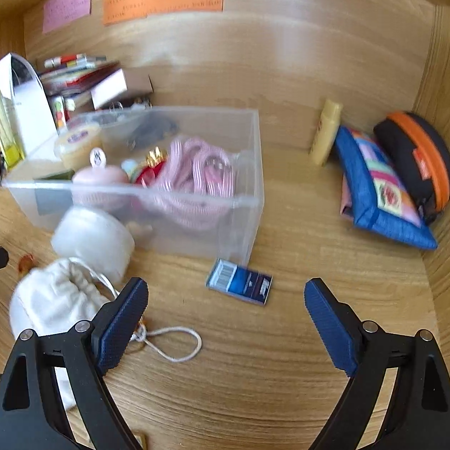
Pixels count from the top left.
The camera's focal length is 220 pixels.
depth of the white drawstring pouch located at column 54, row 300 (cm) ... 10
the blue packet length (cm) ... 5
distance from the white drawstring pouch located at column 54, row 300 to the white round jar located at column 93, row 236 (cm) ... 5
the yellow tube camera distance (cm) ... 26
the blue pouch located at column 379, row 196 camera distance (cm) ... 17
